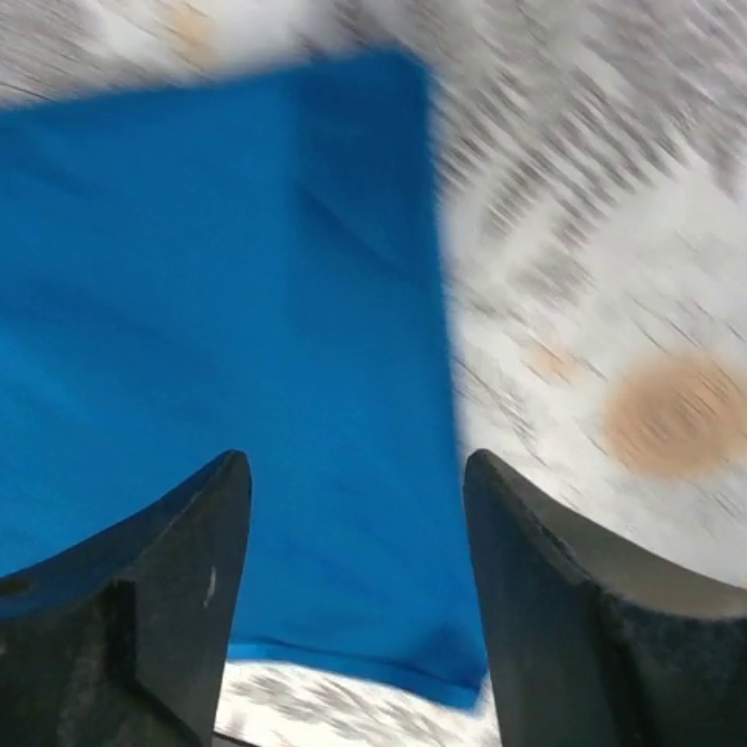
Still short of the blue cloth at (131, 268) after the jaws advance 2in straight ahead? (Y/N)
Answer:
Y
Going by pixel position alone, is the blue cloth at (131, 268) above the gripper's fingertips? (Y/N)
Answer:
Y.
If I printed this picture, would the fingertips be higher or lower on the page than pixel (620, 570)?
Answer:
In the picture, the fingertips appear higher than pixel (620, 570).
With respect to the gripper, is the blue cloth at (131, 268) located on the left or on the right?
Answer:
Measured against the claw, the blue cloth at (131, 268) lies left.
